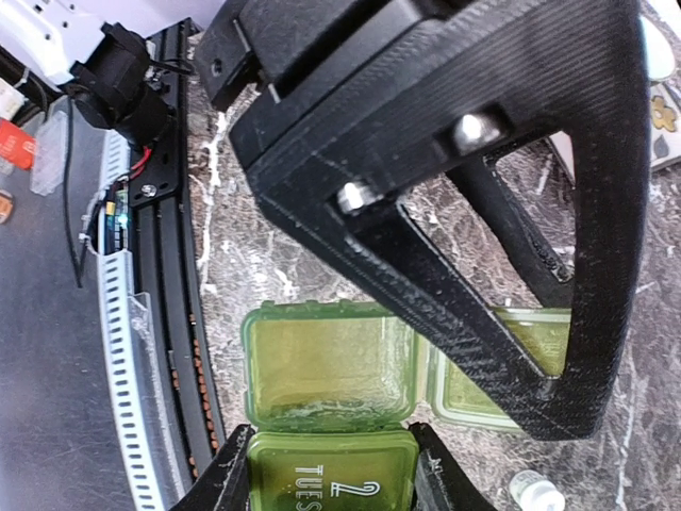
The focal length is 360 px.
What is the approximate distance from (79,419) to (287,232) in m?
0.409

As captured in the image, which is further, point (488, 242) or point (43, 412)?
point (43, 412)

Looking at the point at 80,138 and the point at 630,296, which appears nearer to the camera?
the point at 630,296

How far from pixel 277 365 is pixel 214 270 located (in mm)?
263

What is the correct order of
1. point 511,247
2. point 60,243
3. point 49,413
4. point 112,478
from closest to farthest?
point 511,247 < point 112,478 < point 49,413 < point 60,243

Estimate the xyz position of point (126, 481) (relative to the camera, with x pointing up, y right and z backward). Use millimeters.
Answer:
(-229, -208, -283)

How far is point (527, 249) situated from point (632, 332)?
25.4 centimetres

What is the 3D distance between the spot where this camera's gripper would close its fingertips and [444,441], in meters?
0.205

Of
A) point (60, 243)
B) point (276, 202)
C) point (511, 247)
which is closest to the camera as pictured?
point (276, 202)

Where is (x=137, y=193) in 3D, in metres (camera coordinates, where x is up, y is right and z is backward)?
(0.069, -0.212, -0.360)

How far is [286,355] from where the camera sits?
8.0cm

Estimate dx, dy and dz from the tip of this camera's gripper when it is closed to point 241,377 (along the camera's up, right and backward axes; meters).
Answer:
(-0.052, -0.077, -0.201)

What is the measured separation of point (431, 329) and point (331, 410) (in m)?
0.034

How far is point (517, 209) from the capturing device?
0.106 meters

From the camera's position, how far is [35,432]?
0.316 m

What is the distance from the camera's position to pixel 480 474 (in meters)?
0.239

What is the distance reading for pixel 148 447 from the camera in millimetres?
289

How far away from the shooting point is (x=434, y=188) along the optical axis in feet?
1.006

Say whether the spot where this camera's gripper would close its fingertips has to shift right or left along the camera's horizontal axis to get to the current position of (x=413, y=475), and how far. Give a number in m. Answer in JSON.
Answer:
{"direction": "right", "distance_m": 0.020}

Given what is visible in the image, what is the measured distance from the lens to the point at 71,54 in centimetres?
21.7

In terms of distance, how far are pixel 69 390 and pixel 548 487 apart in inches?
18.45

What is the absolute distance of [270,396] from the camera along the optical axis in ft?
0.260

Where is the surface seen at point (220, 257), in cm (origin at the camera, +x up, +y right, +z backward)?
(-0.1, -10.1, -32.7)

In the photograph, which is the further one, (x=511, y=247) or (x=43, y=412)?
(x=43, y=412)

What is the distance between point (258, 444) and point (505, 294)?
25.4 centimetres

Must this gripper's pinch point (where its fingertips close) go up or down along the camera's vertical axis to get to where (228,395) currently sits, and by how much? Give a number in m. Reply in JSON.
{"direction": "down", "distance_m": 0.068}

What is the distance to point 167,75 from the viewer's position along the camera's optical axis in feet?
1.330
